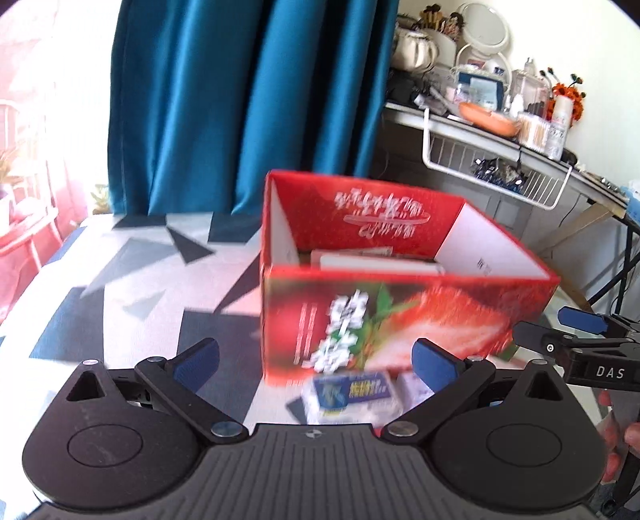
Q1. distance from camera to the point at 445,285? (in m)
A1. 0.215

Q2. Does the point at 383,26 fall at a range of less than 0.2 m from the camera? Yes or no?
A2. No

